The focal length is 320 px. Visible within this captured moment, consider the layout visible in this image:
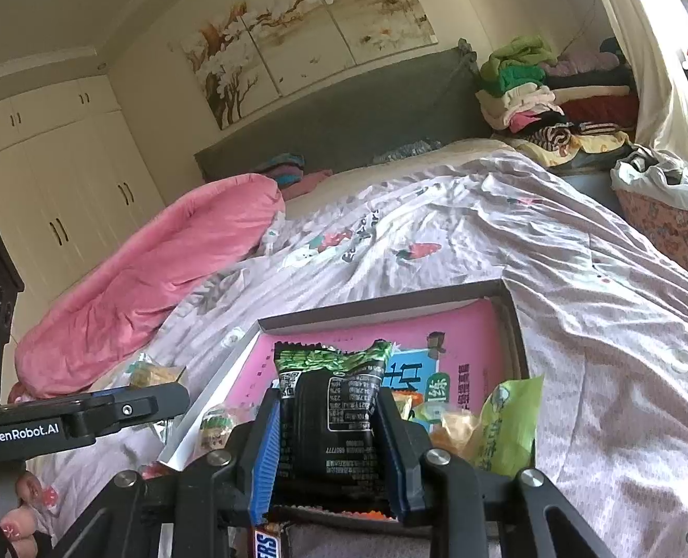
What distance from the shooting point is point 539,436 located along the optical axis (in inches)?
6.60

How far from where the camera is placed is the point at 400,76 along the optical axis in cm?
171.4

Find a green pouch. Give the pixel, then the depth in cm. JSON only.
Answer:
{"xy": [510, 428], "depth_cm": 14.8}

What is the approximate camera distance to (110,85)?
7.217ft

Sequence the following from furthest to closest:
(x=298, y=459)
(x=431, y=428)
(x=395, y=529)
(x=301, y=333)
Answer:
(x=301, y=333) > (x=431, y=428) > (x=395, y=529) > (x=298, y=459)

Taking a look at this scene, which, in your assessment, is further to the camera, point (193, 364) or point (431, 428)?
point (193, 364)

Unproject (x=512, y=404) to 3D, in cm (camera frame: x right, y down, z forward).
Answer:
(10.1, 7.1, 15.9)

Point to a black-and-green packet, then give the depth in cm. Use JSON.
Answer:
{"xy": [333, 408], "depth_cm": 10.1}

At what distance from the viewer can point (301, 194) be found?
180.3 cm

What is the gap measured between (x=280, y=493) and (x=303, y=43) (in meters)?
2.546

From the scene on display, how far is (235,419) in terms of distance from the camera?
25.5 centimetres

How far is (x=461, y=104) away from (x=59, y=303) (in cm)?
216.4

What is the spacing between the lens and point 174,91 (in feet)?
7.249

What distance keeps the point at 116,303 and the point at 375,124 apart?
1.797 m

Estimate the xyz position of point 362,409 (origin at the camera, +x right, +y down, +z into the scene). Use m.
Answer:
(0.006, 0.043, 0.099)

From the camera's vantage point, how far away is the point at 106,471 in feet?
0.821

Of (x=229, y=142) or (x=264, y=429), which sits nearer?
(x=264, y=429)

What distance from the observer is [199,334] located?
1.530 feet

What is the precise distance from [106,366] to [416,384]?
27.76 inches
